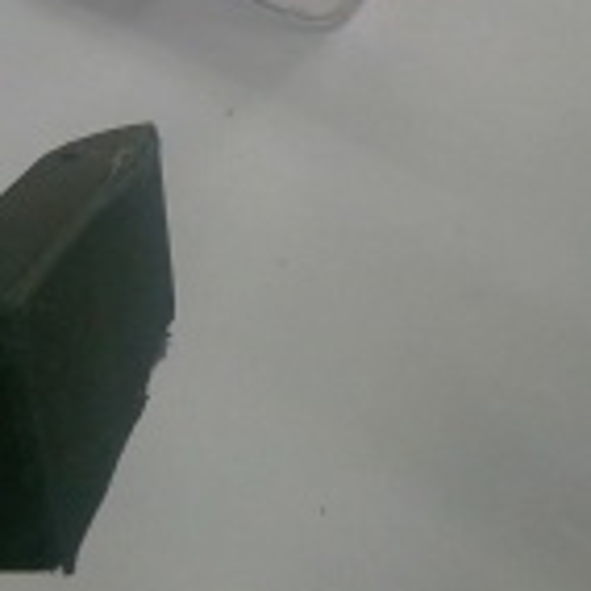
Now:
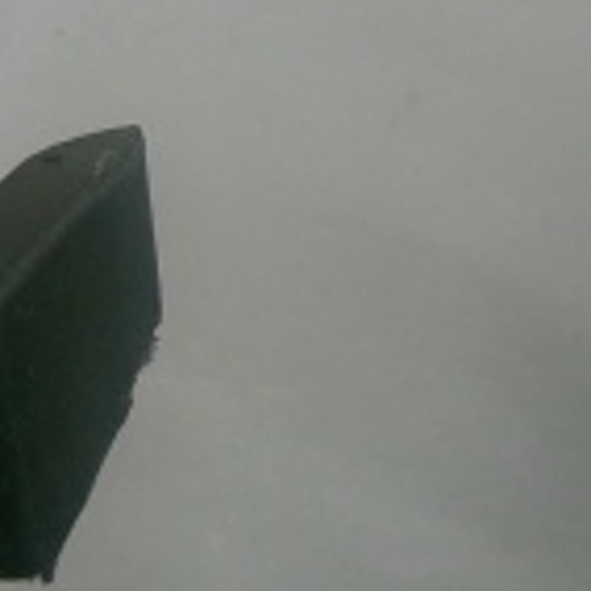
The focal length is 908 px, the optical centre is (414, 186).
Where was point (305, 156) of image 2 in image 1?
[548, 438]
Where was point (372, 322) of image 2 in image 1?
out of view
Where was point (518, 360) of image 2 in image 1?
out of view
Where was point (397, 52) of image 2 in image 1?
out of view
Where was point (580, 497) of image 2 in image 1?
out of view
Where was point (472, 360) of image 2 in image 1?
out of view
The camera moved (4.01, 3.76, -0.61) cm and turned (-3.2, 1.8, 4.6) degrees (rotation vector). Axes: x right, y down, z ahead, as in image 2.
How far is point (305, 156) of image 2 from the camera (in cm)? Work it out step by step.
Match in image 1: (548, 438)
Lens distortion: small
Corrected for the turn = (548, 438) rotated by (3.2, -1.8, -4.6) degrees = (535, 373)
Parallax in x = 535 − 305 = 230 px
Pixels from centre = 535 − 414 = 121 px
Depth = (focal length × move right − pixels from centre × move ahead) / parallax = (908 × 4.01 − 121 × (-0.61)) / 230 = (3641.08 − (-73.81)) / 230 = 3714.89 / 230 = 16.2 cm
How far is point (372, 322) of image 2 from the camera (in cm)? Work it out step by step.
Match in image 1: out of view, so can't triangulate
Estimated depth ≈ 14.6 cm
